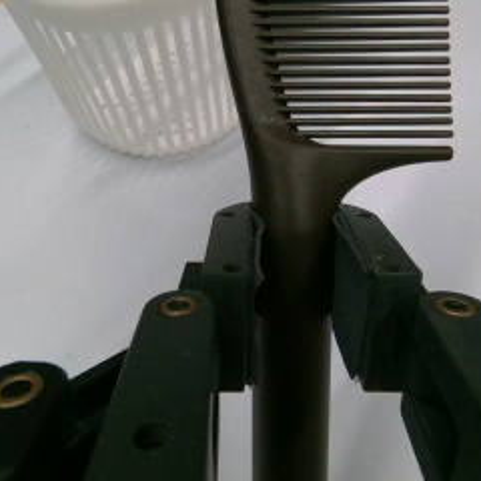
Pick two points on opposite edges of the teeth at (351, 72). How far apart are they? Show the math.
Real size ≈ 4.2 cm
Edges: (267, 72), (449, 72)
Size in the image = 449 − 267 = 182 px
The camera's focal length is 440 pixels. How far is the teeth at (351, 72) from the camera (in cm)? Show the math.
Depth = focal length × real size ÷ size in the image = 440 × 4.2 ÷ 182 = 10.2 cm
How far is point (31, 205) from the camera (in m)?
0.21
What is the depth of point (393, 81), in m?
0.10
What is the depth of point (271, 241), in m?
0.10
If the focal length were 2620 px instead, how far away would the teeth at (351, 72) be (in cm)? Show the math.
Depth = focal length × real size ÷ size in the image = 2620 × 4.2 ÷ 182 = 60.5 cm
